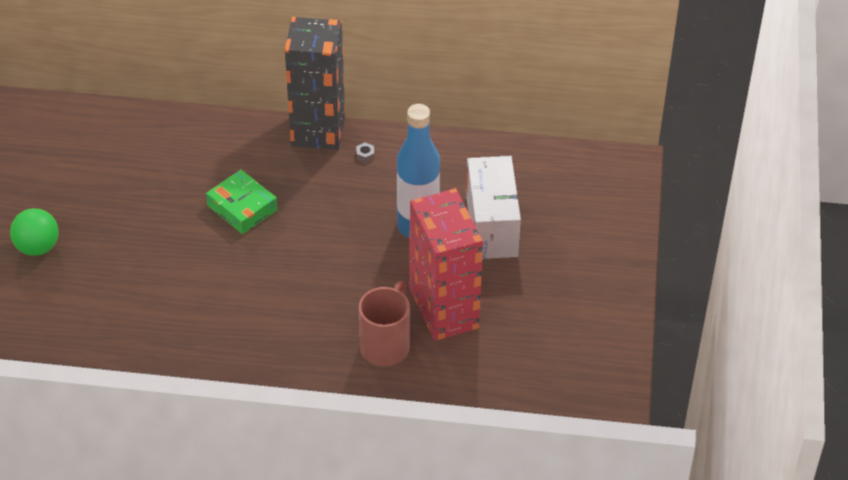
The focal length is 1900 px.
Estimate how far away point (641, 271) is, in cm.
270.2
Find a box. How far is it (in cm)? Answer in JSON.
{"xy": [315, 82], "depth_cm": 274.9}
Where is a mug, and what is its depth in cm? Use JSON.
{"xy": [385, 325], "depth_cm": 252.4}
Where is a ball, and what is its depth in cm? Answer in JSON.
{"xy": [34, 232], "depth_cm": 266.6}
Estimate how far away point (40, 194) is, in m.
2.791
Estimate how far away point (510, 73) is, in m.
3.202
